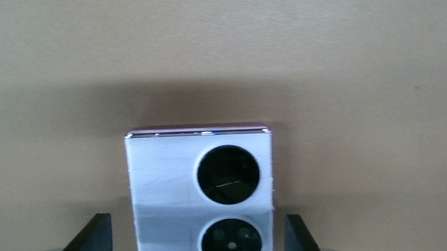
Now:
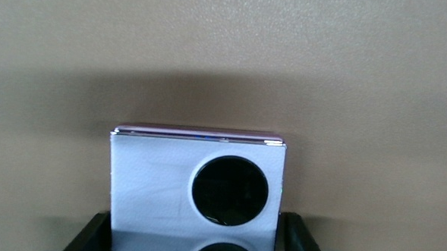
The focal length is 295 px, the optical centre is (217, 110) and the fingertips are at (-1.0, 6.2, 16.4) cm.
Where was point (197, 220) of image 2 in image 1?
[204, 202]
